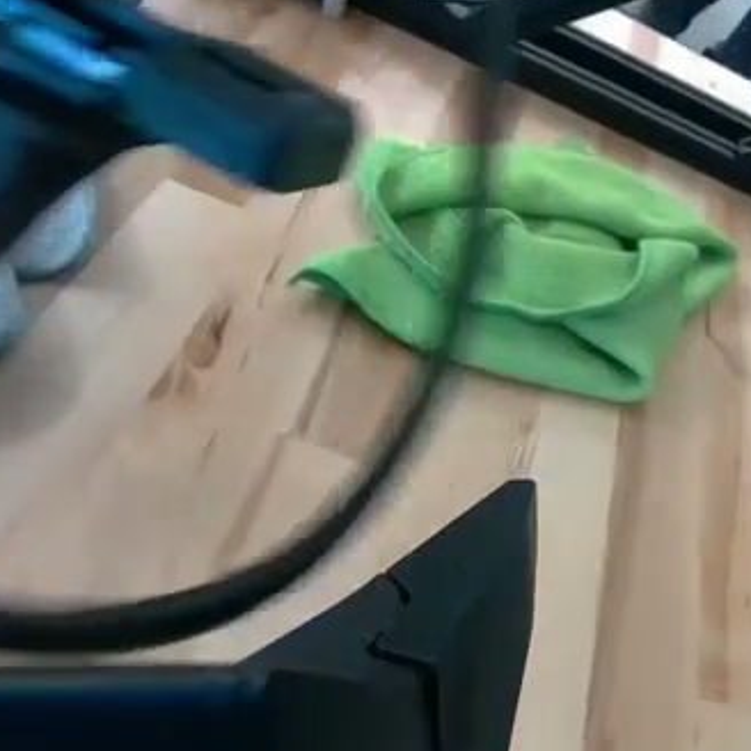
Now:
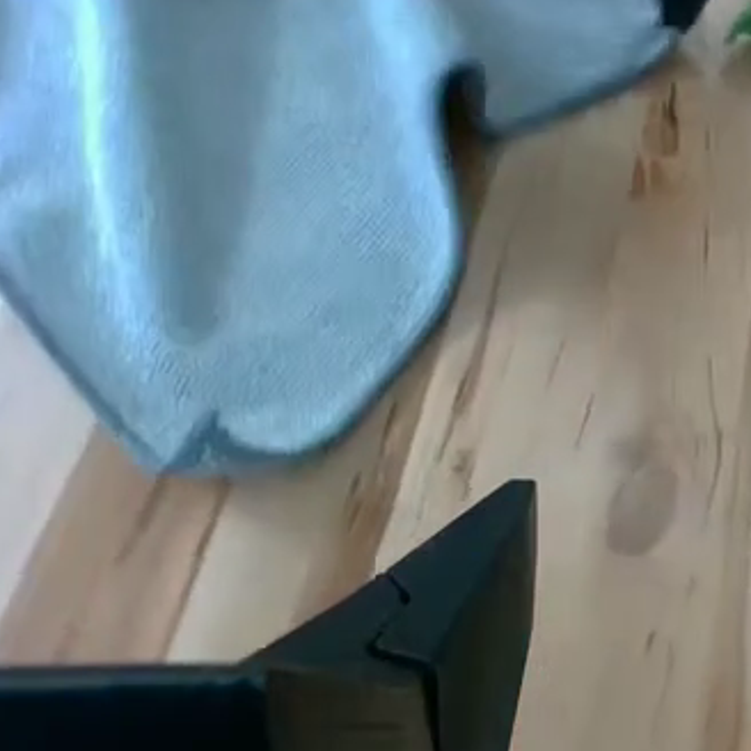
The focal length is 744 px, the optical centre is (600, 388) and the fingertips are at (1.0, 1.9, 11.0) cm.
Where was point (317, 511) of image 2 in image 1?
out of view
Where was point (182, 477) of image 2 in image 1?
out of view
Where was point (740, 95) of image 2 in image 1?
[289, 329]
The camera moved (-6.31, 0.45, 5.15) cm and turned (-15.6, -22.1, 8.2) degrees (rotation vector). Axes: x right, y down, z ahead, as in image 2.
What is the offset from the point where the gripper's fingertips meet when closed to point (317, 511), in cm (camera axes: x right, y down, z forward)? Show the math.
In image 1: out of view, so can't triangulate
Estimated depth ≈ 19.6 cm
Right of the camera = (x - centre x) * depth / focal length = (317 - 600) * 19.6 / 744 = -7.5 cm
Down from the camera = (y - centre y) * depth / focal length = (511 - 388) * 19.6 / 744 = 3.2 cm
From the fingertips = (right, down, depth) - fingertips = (-7.5, 3.2, 19.6) - (1.0, 1.9, 11.0) = (-8.5, 1.3, 8.6) cm
Would closing now pinch that exact spot? no
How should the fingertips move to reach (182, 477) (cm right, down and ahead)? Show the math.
In image 1: out of view, so can't triangulate
Estimated depth ≈ 19.9 cm
Right of the camera = (x - centre x) * depth / focal length = (182 - 600) * 19.9 / 744 = -11.2 cm
Down from the camera = (y - centre y) * depth / focal length = (477 - 388) * 19.9 / 744 = 2.4 cm
From the fingertips = (right, down, depth) - fingertips = (-11.2, 2.4, 19.9) - (1.0, 1.9, 11.0) = (-12.2, 0.5, 8.9) cm
Would closing now pinch that exact spot? no
